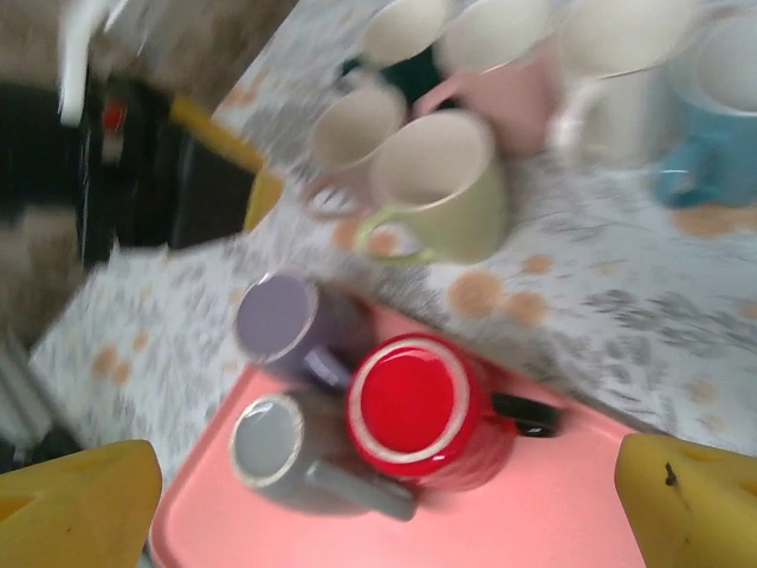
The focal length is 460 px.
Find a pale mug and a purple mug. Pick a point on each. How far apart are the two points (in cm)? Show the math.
Pale mug: pixel (438, 182), depth ≈ 37.3 cm
Purple mug: pixel (301, 330), depth ≈ 31.1 cm
Offset across the image ≈ 15.1 cm
Depth offset = 37.3 - 31.1 = 6.2 cm
Straight-line distance = sqrt(offset across the image^2 + depth offset^2) = sqrt(15.1^2 + 6.2^2) = 16.3 cm
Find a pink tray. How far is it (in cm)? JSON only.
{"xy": [550, 511], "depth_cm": 27.9}
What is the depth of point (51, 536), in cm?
6.5
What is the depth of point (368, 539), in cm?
31.7
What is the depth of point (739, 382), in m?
0.27
